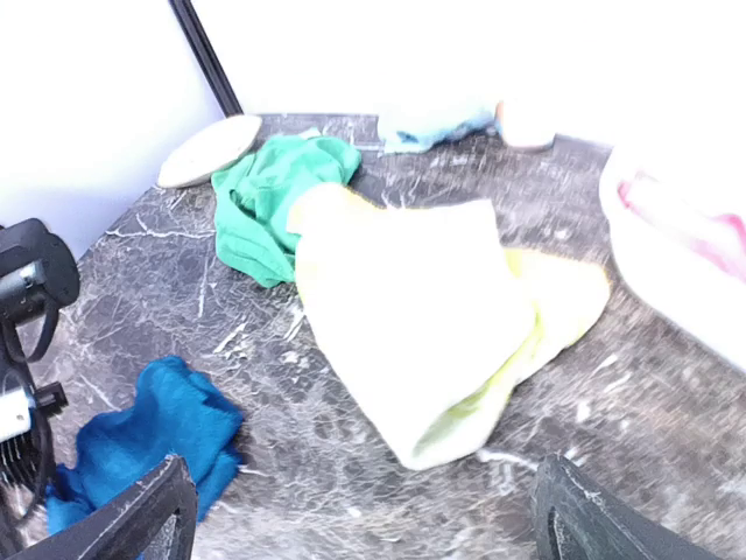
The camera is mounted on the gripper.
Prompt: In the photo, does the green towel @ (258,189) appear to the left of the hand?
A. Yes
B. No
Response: A

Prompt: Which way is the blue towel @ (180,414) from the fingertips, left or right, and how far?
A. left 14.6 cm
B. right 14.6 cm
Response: A

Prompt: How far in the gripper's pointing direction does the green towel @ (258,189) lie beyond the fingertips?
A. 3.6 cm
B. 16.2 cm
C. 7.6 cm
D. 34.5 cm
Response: D

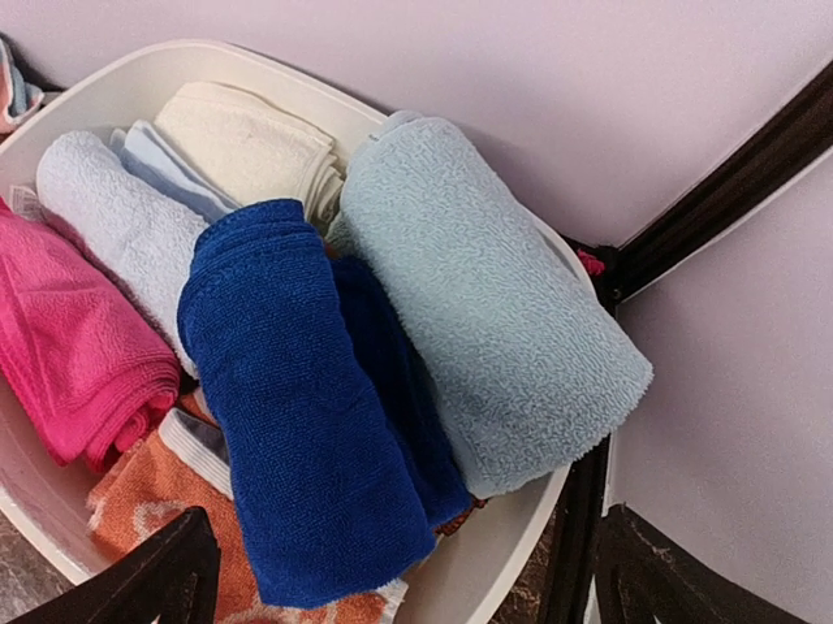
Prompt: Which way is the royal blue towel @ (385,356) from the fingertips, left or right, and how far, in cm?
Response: Left 0.9 cm.

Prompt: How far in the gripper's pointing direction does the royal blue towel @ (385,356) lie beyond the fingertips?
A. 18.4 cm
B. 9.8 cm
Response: B

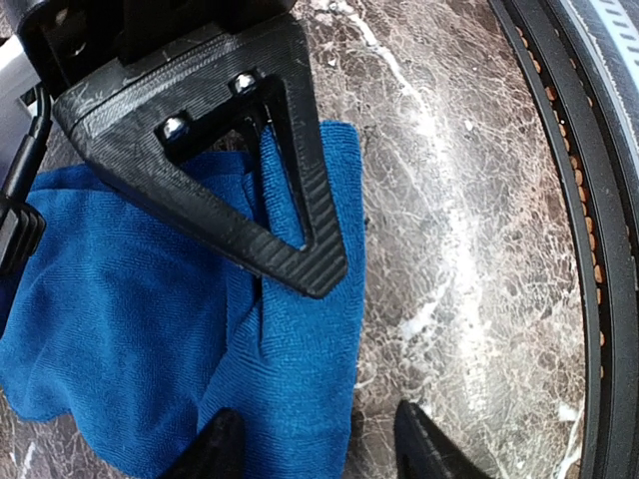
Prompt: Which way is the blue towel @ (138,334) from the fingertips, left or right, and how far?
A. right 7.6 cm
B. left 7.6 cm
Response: B

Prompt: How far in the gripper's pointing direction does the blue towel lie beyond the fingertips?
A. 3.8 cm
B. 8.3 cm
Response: A

